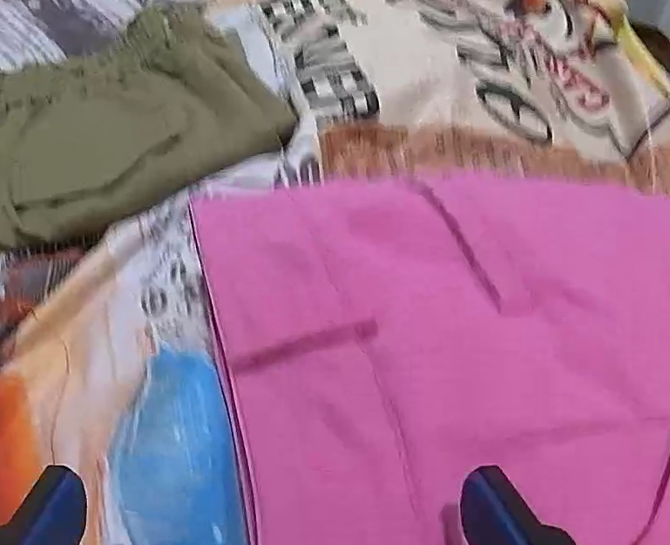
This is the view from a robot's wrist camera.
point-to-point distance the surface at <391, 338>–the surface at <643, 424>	10 centimeters
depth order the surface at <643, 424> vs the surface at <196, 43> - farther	The surface at <196, 43>
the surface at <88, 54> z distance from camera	44 centimeters
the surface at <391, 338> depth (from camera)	17 centimeters
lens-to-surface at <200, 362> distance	19 centimeters
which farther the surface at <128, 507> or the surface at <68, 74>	The surface at <68, 74>
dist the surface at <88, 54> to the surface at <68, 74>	9 centimeters
